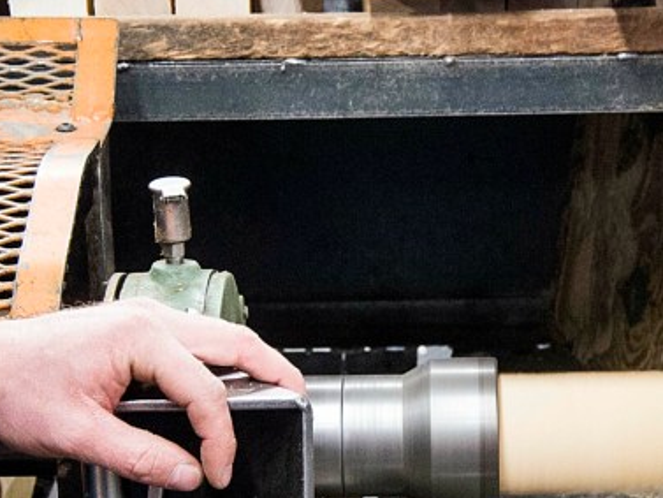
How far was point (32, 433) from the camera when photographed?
4.04ft

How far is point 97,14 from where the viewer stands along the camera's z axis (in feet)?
7.20

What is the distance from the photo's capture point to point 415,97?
7.22 ft

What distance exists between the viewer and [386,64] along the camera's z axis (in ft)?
7.16

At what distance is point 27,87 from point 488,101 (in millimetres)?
630

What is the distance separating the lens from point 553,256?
129 inches

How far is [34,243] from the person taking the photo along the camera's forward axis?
1.55 metres

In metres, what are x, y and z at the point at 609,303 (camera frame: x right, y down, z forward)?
(0.51, 0.10, 3.02)

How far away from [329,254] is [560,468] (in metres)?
1.91

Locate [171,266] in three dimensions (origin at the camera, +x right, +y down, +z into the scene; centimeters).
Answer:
(-14, 2, 142)

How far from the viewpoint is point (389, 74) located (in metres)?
2.19

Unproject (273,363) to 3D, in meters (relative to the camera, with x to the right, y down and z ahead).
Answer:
(-0.05, 0.09, 1.28)

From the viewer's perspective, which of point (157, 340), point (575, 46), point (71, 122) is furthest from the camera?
point (575, 46)

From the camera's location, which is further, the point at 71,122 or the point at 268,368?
the point at 71,122

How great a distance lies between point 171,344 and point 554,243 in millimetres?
2104

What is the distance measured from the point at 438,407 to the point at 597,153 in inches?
67.4

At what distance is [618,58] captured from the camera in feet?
7.19

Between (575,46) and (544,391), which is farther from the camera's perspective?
(575,46)

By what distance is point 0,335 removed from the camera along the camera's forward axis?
128cm

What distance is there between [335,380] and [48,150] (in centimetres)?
48

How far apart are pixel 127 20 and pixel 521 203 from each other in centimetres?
127

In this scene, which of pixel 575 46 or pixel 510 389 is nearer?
pixel 510 389

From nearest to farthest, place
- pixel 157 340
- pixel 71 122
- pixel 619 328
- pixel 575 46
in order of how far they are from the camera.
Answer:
pixel 157 340 → pixel 71 122 → pixel 575 46 → pixel 619 328
